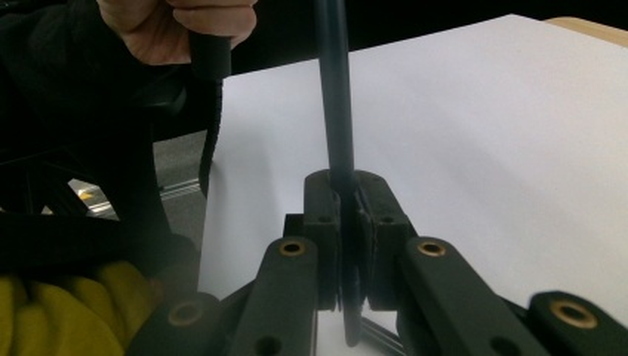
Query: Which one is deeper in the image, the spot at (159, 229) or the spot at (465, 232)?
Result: spot at (159, 229)
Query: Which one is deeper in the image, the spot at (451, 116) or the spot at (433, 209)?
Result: spot at (451, 116)
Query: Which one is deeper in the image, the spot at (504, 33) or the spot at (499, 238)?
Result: spot at (504, 33)
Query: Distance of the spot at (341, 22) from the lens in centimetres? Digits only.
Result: 7.9
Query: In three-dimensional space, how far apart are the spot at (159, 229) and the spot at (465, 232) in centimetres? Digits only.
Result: 44.1
